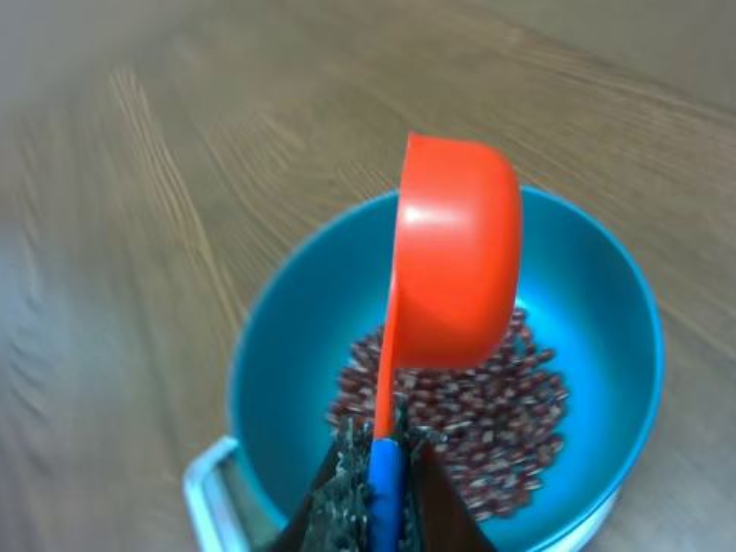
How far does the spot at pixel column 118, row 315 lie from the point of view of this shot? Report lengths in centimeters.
42.0 centimeters

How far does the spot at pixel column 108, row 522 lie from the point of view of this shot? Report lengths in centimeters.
30.6 centimeters

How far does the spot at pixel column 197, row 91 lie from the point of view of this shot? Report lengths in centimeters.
64.1 centimeters

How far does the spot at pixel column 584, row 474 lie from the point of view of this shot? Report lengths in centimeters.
18.8 centimeters

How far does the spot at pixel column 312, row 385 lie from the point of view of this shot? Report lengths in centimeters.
24.4 centimeters

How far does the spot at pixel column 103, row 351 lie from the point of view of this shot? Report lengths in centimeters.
39.9 centimeters

